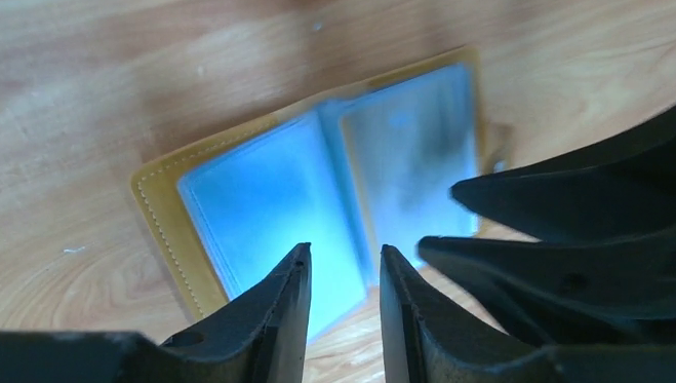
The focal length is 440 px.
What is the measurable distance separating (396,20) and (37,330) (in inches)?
7.51

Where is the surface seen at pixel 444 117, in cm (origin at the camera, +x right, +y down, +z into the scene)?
(4.7, -3.3, 19.7)

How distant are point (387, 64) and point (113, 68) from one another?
0.11m

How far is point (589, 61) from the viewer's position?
0.772ft

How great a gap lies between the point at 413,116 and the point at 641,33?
0.16 meters

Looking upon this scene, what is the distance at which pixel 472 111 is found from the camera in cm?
21.1

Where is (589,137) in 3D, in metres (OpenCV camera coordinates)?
(0.148, -0.032, 0.257)

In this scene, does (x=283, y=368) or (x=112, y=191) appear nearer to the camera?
(x=283, y=368)

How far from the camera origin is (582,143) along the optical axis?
0.26 metres

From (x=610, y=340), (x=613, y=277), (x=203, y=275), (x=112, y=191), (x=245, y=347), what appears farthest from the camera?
(x=203, y=275)

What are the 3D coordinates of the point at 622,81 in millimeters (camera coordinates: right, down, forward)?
(164, -63, 251)

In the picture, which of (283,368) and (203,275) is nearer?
(283,368)

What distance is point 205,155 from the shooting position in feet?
0.57

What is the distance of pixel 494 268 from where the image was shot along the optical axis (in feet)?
0.47

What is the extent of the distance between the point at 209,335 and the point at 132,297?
0.13 m

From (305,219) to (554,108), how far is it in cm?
15.2

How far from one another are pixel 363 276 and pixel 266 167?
0.08m

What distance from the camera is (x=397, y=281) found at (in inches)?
4.23

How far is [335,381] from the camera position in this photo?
0.817ft

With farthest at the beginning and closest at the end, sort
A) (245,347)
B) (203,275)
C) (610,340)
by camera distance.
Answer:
(203,275) > (610,340) > (245,347)

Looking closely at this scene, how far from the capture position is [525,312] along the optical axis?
151 mm

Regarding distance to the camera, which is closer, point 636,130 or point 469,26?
point 636,130

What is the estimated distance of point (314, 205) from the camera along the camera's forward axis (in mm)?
189
